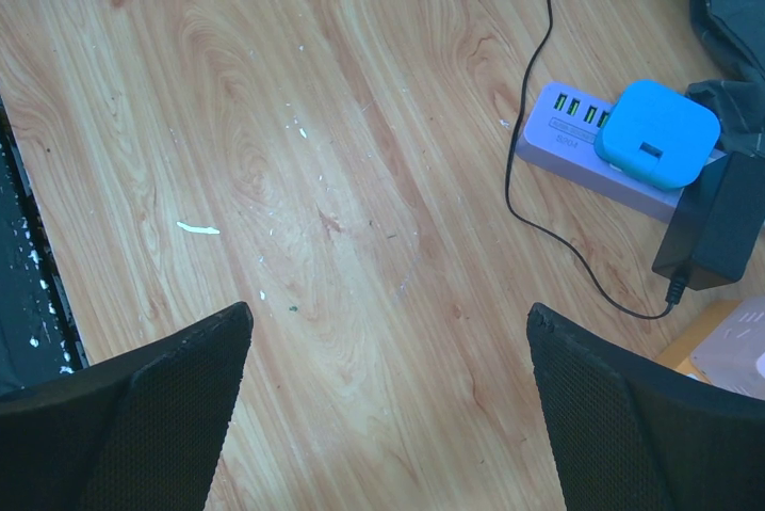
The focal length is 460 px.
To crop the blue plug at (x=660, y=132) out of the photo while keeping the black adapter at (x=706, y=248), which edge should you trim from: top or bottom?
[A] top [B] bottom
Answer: A
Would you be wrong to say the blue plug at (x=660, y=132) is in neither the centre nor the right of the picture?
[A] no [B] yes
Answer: B
